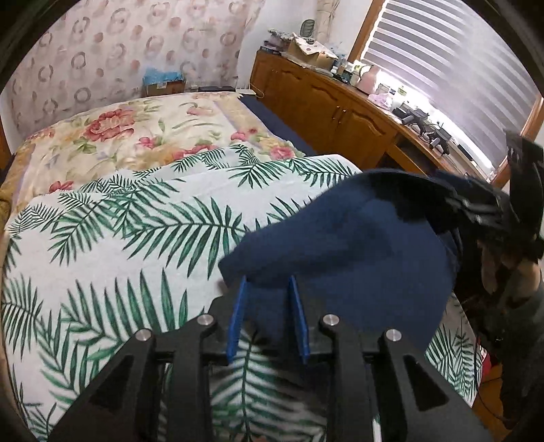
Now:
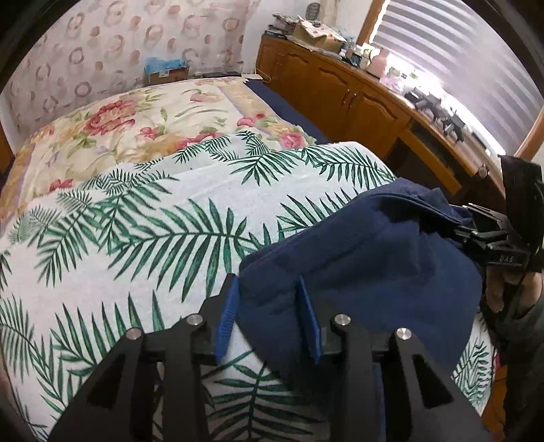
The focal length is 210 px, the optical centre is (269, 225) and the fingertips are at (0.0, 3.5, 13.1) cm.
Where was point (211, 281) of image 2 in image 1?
[212, 261]
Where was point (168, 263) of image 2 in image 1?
[176, 246]
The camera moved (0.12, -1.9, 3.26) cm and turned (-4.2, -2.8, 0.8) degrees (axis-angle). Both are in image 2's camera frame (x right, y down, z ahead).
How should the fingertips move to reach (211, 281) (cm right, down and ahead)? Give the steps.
Match in image 1: (212, 261)
Lens distortion: small
Corrected for the turn = (212, 261) rotated by (4.2, 2.8, -0.8) degrees = (224, 246)
Parallax in y = 246 - 281 = -35 px
Pixels from centre = 246 - 225 = 21 px
Depth = (focal length * move down - pixels from centre * move ahead) / parallax = (210 * (-1.9) - 21 * 3.26) / (-35) = (-399 - 68.46) / (-35) = -467.46 / (-35) = 13.4 cm
Right of the camera ≈ -3.9 cm
Down from the camera ≈ 3.7 cm
From the fingertips = (right, down, depth) - fingertips = (-3.9, 3.7, 13.4) - (0.0, 3.5, 13.1) = (-3.9, 0.2, 0.3) cm
Would closing now pinch that exact spot? maybe
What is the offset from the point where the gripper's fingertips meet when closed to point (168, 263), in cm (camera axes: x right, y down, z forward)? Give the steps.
Match in image 1: (176, 246)
Lens distortion: small
Corrected for the turn = (176, 246) rotated by (4.2, 2.8, -0.8) degrees = (189, 231)
Parallax in y = 231 - 263 = -32 px
Pixels from centre = 231 - 225 = 6 px
Depth = (focal length * move down - pixels from centre * move ahead) / parallax = (210 * (-1.9) - 6 * 3.26) / (-32) = (-399 - 19.56) / (-32) = -418.56 / (-32) = 13.1 cm
Right of the camera ≈ -7.0 cm
Down from the camera ≈ 2.6 cm
From the fingertips = (right, down, depth) - fingertips = (-7.0, 2.6, 13.1) - (0.0, 3.5, 13.1) = (-7.0, -0.9, 0.0) cm
Would closing now pinch that exact spot? no
